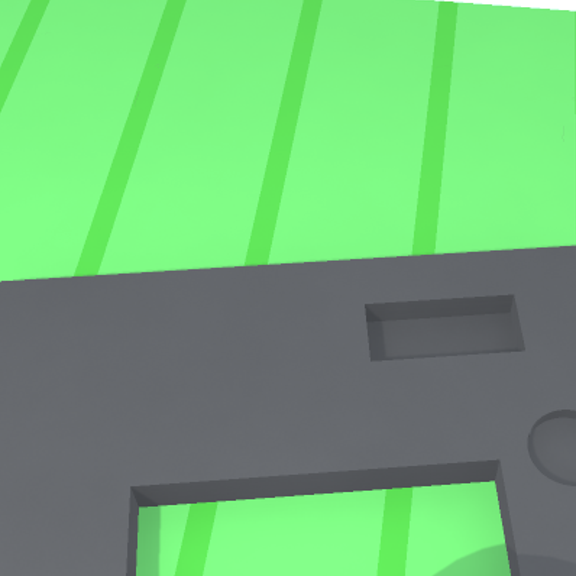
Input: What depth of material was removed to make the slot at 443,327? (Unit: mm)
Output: 10
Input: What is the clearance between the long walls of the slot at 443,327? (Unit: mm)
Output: 21
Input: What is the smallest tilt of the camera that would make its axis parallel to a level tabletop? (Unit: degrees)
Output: 53
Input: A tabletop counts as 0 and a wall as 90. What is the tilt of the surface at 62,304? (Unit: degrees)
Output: 0
